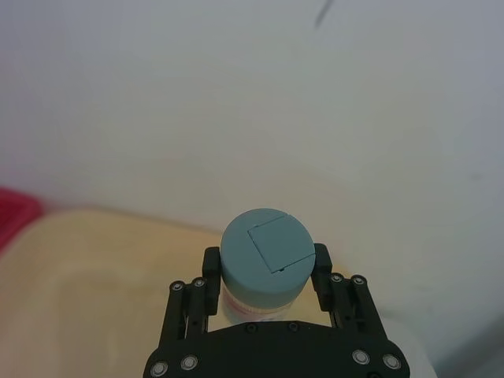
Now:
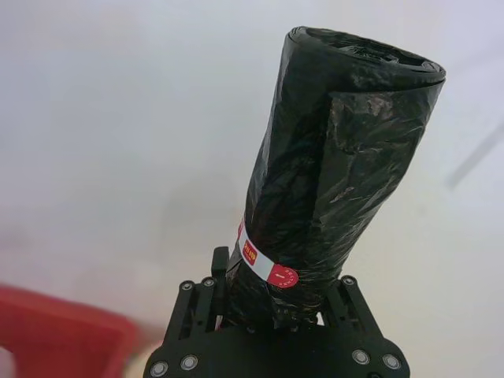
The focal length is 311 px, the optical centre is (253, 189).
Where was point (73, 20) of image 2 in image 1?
out of view
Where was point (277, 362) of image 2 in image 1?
moved
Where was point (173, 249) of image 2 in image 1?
[74, 107]
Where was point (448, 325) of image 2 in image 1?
[341, 183]
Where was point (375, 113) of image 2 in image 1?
moved
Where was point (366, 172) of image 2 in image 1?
moved
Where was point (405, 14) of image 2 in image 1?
out of view
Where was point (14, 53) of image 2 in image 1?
out of view
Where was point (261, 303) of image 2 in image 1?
moved
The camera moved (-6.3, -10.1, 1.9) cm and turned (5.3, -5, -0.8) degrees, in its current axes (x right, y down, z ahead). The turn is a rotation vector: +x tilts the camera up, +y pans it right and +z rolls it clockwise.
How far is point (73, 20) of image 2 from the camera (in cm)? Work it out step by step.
Same point in image 1: out of view, so can't triangulate
Estimated depth ~ 18.8 cm
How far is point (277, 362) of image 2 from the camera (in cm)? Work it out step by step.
Same point in image 1: it moved, so can't triangulate
Estimated depth ~ 9.8 cm
